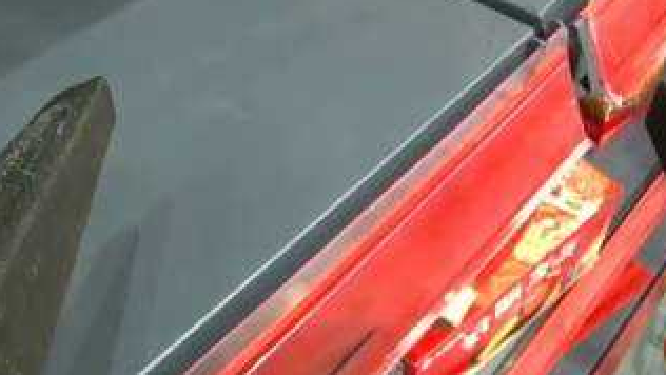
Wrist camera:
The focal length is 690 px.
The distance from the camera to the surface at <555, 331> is sixty-nine centimetres.
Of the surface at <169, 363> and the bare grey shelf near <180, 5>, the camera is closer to the surface at <169, 363>.
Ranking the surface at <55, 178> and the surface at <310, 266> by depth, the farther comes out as the surface at <310, 266>.
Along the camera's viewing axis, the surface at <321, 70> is twenty-three centimetres out.
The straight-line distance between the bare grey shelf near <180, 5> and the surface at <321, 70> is seven centimetres.
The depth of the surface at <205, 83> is twenty-three centimetres.
